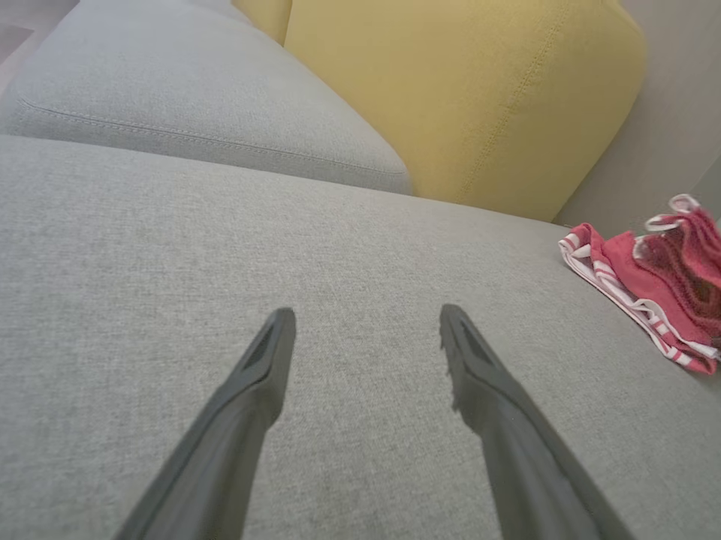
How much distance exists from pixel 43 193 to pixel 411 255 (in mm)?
222

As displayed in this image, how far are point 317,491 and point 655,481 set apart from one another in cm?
17.9

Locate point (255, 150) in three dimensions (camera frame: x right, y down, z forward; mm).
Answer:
(-135, -155, 483)

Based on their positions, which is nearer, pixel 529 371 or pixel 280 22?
pixel 529 371

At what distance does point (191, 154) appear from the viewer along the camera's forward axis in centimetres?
44.6

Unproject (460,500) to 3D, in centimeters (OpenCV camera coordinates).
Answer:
(3.8, 8.7, 13.3)

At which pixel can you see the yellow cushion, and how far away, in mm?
[470,97], 593 mm

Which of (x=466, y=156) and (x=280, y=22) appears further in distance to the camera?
(x=280, y=22)

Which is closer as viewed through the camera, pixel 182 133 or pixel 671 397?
pixel 671 397

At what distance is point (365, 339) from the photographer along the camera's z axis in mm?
181

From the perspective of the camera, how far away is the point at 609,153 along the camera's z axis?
27.68 inches

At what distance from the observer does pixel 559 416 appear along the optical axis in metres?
0.18

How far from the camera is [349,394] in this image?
153 millimetres

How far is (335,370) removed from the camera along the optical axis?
6.30 inches

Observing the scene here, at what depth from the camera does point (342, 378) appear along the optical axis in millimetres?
158

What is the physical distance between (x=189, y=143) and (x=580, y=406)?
46.5 centimetres

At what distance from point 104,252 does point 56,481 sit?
0.349ft

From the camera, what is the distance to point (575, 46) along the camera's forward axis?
0.52 metres
